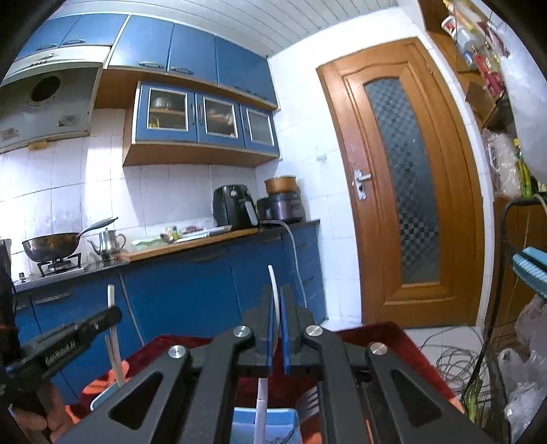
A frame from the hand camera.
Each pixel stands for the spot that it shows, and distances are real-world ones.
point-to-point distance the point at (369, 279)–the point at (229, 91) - 1.50 m
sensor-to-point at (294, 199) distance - 1.37 m
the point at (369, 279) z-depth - 1.20 m
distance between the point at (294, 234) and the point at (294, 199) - 0.26 m
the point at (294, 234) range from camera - 1.26 m
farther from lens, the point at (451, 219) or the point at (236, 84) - the point at (236, 84)
